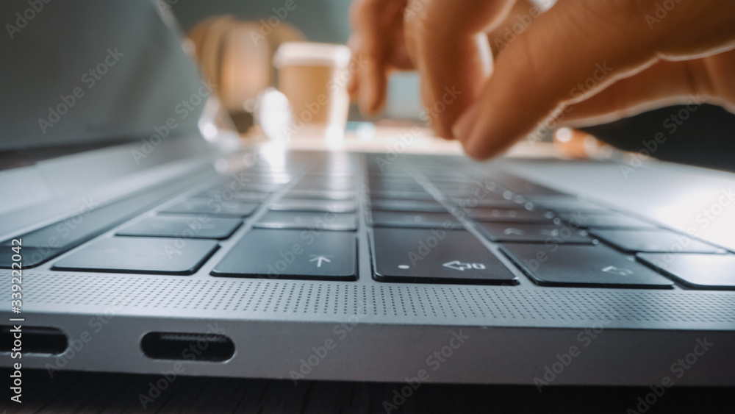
<question>The port opening seen at (187,346) is how far from the black key cap seen at (583,267) in inches?</question>
<answer>The distance of the black key cap seen at (583,267) from the port opening seen at (187,346) is about 1.7 inches.</answer>
